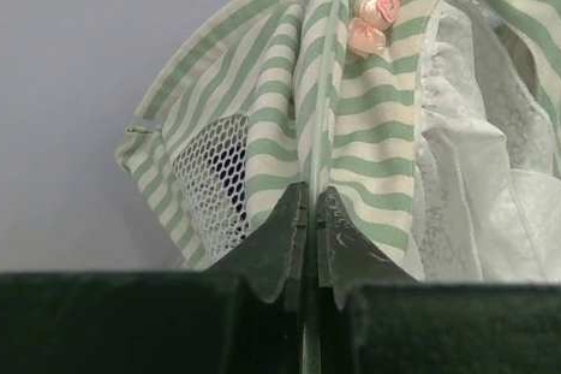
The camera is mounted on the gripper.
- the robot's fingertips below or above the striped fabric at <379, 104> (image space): below
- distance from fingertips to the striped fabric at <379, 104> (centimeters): 6.7
